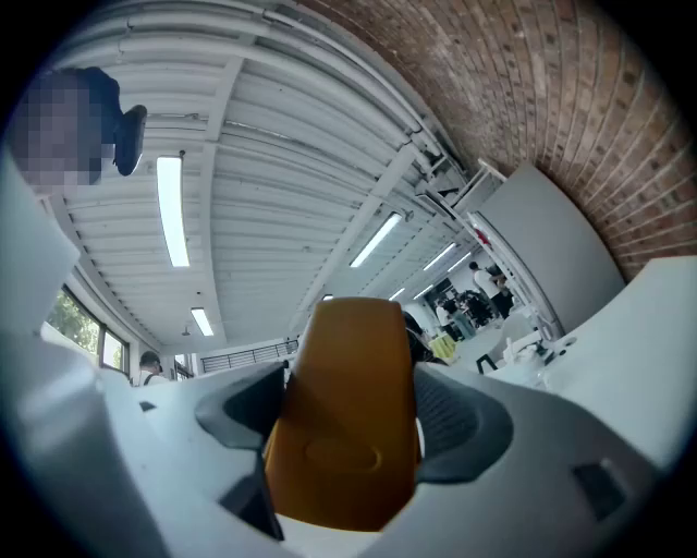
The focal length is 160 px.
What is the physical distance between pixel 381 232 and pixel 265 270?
207.3cm

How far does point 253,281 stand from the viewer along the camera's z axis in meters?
2.778

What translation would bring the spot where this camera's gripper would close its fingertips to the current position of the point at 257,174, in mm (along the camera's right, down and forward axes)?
(-954, -1163, 1307)

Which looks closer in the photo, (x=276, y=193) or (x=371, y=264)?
(x=276, y=193)

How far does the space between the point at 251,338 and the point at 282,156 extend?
508.8cm

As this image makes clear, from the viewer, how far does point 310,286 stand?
3778 millimetres

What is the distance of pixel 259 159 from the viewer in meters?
1.297

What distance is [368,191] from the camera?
2222 millimetres

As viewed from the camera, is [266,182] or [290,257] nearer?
[266,182]

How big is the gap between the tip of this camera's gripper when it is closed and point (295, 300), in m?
4.194

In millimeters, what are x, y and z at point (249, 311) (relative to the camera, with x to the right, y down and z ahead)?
(-2353, 714, 3512)

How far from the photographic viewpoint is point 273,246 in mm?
2344

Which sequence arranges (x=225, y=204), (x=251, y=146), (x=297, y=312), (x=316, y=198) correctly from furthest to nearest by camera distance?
(x=297, y=312), (x=316, y=198), (x=225, y=204), (x=251, y=146)

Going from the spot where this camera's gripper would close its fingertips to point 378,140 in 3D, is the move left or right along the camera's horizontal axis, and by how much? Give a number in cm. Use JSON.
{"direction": "right", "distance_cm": 35.2}

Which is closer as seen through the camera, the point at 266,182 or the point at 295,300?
the point at 266,182

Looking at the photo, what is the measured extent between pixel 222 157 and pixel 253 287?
2.304 metres

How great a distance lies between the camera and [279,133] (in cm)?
117.6

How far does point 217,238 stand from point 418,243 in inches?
161.45

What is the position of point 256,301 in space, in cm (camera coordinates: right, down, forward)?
(-204.5, 44.8, 332.2)

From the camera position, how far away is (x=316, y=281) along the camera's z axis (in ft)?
11.548

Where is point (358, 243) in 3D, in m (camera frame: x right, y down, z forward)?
(0.185, -0.739, 3.194)

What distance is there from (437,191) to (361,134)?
1.332 m

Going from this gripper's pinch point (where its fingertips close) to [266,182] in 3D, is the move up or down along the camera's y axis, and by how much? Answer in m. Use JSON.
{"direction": "up", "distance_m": 1.129}

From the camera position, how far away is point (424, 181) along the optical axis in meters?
2.187

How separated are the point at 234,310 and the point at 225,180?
9.384 feet

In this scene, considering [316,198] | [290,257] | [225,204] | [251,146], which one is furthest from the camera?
[290,257]

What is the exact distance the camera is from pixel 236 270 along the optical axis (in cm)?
237.4
